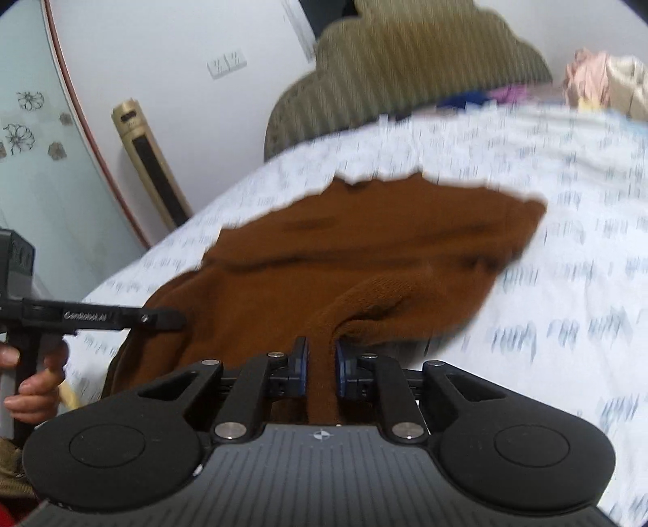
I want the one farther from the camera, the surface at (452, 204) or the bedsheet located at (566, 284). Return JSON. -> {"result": "surface at (452, 204)"}
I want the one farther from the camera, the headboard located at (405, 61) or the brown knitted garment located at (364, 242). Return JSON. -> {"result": "headboard"}
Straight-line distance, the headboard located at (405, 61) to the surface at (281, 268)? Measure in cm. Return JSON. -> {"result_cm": 145.7}
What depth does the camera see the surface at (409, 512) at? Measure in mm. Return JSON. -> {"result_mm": 35}
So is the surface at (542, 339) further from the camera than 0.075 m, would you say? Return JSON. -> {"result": true}
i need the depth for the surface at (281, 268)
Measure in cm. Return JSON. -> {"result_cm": 36.2}
